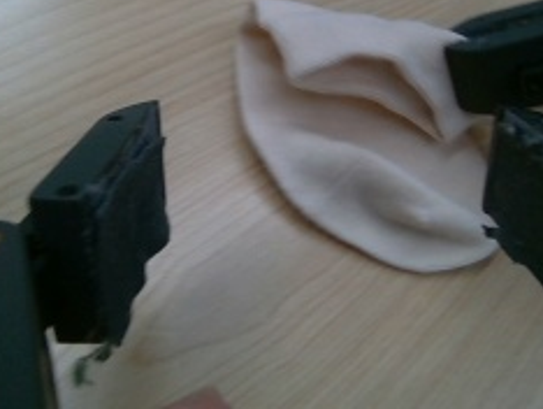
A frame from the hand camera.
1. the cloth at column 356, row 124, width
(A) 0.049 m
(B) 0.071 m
B
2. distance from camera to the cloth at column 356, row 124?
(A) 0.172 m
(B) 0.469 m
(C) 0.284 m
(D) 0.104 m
A
